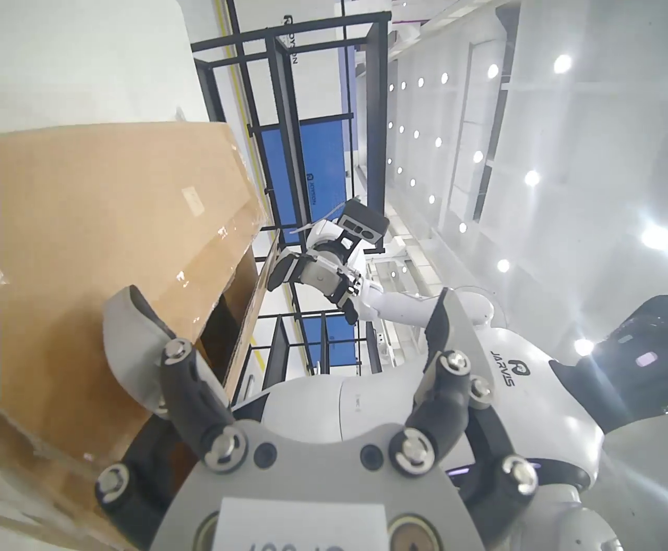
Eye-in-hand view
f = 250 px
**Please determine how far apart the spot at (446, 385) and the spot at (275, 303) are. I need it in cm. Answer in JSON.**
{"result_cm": 338.4}

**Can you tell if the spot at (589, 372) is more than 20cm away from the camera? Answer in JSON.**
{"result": true}

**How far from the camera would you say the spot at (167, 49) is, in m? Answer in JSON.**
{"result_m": 0.423}

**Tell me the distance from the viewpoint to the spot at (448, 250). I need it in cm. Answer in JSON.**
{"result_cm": 580.3}

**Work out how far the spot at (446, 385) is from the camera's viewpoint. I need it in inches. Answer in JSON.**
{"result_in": 2.9}

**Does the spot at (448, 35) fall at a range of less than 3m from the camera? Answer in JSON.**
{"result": false}

